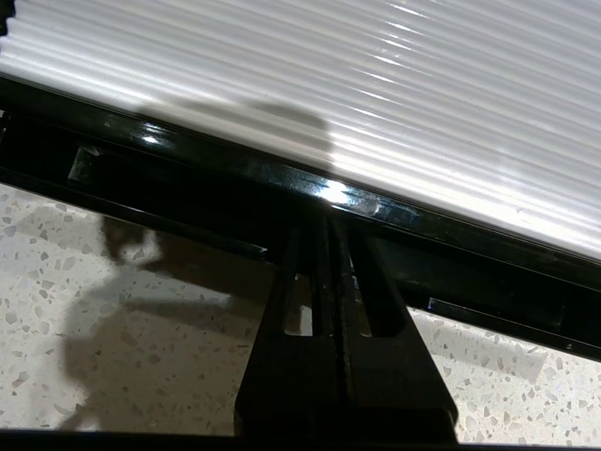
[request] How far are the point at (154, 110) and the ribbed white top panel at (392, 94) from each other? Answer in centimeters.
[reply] About 5.7cm, straight-line.
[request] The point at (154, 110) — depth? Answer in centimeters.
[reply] The camera is 9.4cm from the point at (154, 110).
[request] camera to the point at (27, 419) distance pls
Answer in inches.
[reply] About 5.7in.
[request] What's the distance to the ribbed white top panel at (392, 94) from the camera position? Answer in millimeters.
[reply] I'd say 101mm.
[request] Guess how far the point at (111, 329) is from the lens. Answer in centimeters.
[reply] Somewhere near 15.1cm.
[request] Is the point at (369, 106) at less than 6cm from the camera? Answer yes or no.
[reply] No
